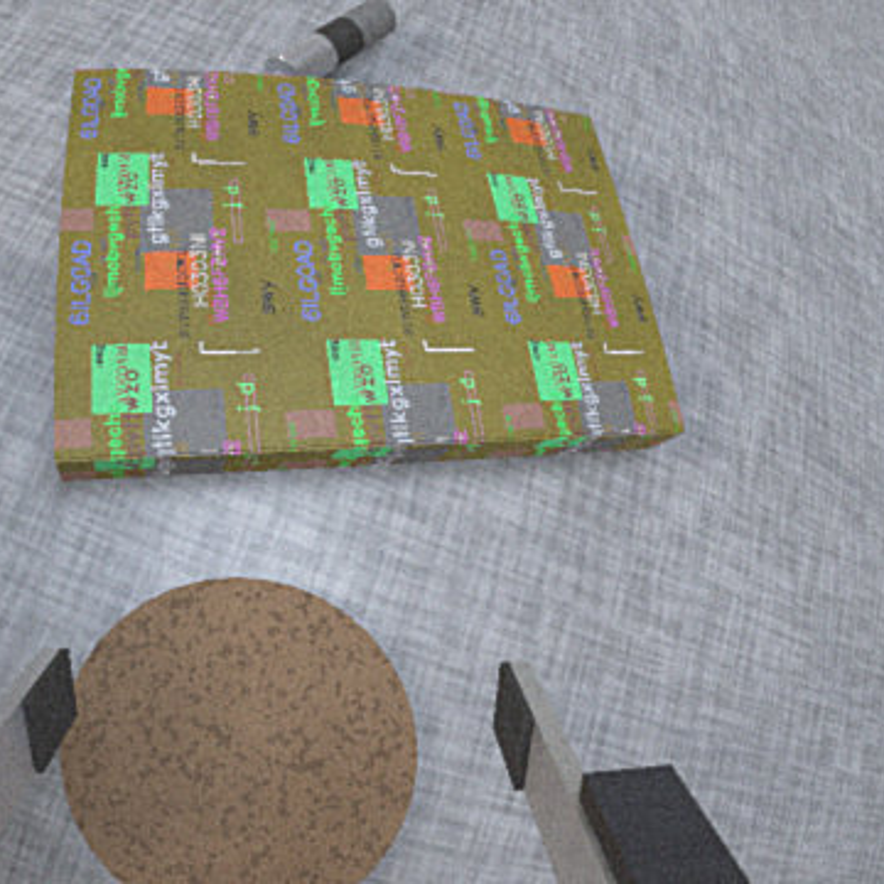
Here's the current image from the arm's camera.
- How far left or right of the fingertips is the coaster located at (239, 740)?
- 0.017 meters left, roughly.
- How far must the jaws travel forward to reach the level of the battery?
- Something like 0.164 meters.
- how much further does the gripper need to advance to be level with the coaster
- About 0.049 meters along the axis.
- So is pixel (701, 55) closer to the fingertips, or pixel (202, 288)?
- Nearer: pixel (202, 288)
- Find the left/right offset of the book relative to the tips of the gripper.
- Looks like 0.012 meters right.
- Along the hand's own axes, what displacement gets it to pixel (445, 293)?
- Go 0.046 meters right, 0.077 meters up and 0.115 meters forward.
